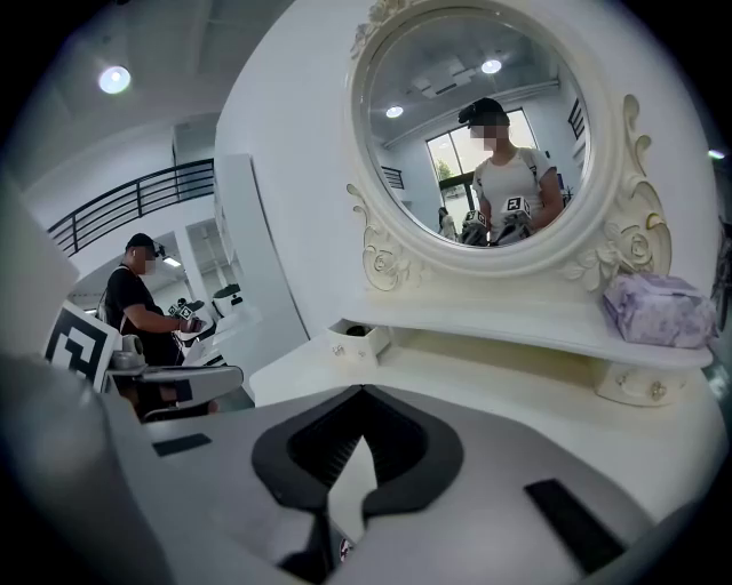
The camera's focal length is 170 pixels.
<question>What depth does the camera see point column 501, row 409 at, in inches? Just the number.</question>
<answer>7.0</answer>
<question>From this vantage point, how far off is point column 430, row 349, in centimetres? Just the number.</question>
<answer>35.3</answer>
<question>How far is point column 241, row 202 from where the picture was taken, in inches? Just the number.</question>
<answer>34.7</answer>
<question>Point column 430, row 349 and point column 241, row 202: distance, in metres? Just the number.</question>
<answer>1.292</answer>
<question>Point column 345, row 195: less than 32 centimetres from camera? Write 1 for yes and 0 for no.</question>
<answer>0</answer>
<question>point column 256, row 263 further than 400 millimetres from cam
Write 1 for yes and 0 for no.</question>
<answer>1</answer>
